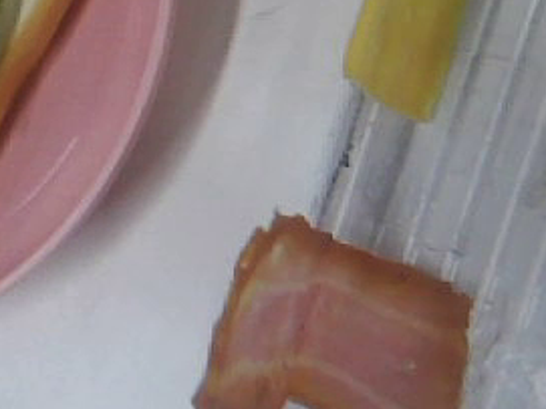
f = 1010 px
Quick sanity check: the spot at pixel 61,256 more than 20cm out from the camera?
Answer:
Yes
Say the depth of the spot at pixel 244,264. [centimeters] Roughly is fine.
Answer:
18cm
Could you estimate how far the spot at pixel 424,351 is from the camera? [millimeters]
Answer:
260mm
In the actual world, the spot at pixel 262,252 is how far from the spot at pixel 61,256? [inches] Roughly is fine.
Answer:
5in
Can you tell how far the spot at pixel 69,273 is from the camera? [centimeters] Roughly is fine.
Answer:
28cm
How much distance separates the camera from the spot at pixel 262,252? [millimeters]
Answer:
183mm
